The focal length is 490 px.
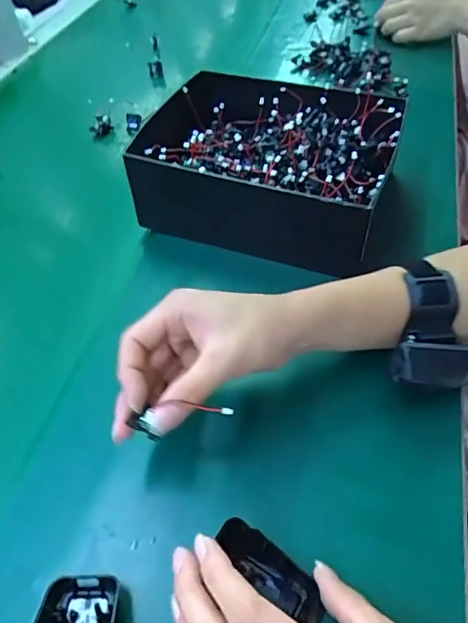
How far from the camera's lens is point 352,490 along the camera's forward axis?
340 mm

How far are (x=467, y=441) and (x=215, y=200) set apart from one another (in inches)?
36.75

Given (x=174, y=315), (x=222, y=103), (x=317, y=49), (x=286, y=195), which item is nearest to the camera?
(x=174, y=315)

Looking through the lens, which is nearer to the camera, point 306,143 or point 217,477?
point 217,477

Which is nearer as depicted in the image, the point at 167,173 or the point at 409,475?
the point at 409,475

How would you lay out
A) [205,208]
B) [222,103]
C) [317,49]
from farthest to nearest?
[317,49] → [222,103] → [205,208]

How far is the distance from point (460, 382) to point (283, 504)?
155 mm

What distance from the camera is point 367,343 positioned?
1.184ft

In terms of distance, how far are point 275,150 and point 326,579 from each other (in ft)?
1.163

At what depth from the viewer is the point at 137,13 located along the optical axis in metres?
1.171

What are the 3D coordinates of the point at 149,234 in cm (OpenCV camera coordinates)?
(-9.1, -8.3, 52.5)

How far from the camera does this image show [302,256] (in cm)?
45.5

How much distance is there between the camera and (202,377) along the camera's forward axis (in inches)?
11.80

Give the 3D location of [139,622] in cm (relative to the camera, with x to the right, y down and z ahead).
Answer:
(-5.7, 18.7, 29.2)

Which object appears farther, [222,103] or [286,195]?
[222,103]

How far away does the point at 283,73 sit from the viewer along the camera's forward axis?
2.504ft

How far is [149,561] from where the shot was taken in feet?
1.016

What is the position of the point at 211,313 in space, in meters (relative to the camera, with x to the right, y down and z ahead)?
(-0.015, 0.001, 0.318)

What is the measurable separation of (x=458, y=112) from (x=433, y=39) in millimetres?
146

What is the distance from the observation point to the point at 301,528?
326mm

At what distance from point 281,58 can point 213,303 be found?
0.587 metres

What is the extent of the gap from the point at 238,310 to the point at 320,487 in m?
0.139

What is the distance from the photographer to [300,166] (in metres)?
0.469
